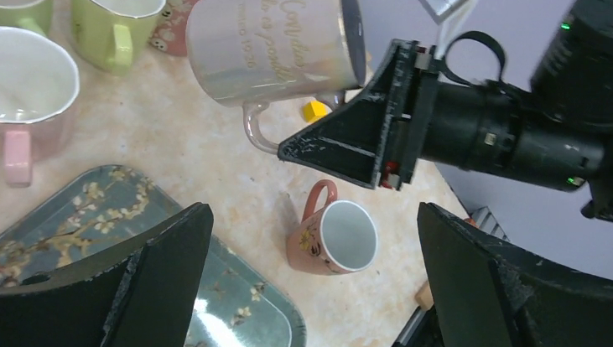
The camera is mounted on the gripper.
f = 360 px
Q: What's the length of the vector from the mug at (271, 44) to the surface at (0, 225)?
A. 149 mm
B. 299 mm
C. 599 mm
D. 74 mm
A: B
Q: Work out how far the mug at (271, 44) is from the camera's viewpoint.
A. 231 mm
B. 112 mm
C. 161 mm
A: A
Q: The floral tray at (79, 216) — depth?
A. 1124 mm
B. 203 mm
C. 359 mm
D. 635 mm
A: C
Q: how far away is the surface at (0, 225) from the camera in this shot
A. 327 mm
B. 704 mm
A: A
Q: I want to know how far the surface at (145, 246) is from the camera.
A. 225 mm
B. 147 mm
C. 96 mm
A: C
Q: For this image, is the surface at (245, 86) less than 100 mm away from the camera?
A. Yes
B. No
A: B
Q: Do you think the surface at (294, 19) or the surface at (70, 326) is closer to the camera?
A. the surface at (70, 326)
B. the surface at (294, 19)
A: A
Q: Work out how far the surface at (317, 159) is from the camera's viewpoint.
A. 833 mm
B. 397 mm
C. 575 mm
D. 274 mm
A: D
